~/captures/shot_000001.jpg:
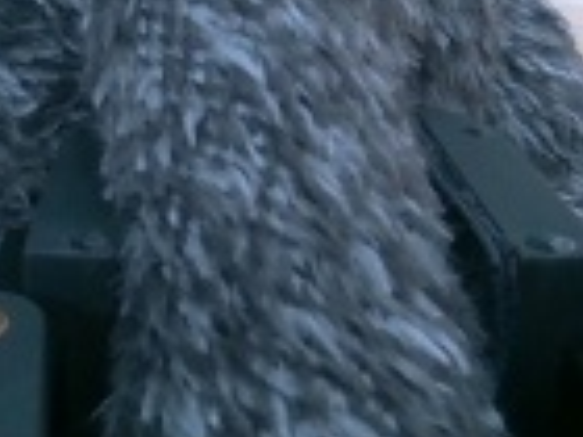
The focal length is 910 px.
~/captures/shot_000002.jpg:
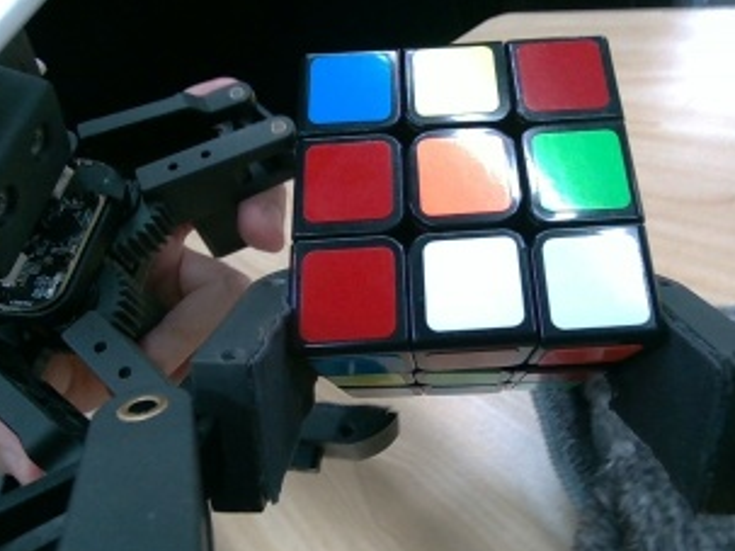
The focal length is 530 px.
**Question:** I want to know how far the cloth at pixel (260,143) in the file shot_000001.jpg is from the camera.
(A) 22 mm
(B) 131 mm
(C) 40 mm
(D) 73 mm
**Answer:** D

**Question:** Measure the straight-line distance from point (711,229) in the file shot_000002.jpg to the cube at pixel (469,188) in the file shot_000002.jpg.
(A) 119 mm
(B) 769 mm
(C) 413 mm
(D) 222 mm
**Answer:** D

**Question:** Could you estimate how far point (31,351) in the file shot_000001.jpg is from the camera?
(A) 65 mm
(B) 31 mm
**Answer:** A

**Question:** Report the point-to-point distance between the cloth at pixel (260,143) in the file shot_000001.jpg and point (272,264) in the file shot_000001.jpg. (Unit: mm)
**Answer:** 10 mm

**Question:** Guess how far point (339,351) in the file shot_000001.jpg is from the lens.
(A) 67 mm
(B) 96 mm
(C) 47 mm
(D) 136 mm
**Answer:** A

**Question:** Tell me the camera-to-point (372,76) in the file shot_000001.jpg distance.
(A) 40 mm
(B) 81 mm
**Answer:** B

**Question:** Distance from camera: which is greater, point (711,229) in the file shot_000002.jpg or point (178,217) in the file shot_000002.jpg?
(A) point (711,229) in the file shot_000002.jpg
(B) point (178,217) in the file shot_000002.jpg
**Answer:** A

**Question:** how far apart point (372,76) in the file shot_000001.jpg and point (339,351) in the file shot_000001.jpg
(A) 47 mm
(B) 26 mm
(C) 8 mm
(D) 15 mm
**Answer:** B

